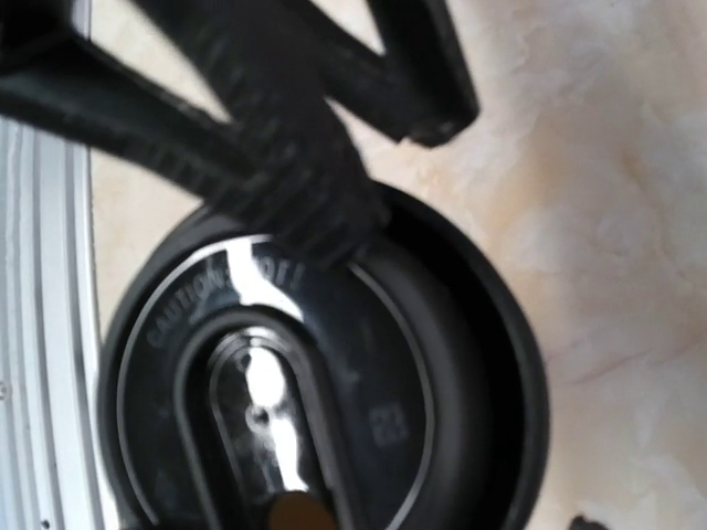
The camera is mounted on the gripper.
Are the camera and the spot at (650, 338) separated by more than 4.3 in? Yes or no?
Yes.
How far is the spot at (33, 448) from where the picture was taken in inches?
~10.8 in.
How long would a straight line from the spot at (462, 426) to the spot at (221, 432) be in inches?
~1.7 in.
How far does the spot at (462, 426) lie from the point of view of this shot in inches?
~3.2 in.
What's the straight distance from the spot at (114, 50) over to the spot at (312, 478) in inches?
~12.0 in.
